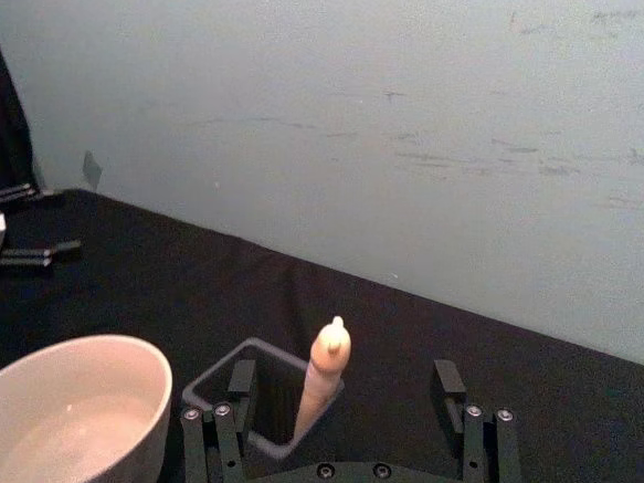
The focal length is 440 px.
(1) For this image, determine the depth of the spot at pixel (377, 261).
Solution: 52.5 cm.
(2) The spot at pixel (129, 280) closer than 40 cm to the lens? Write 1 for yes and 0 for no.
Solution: 0
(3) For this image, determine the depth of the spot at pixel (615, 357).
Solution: 39.0 cm.
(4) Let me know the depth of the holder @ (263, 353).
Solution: 23.9 cm.
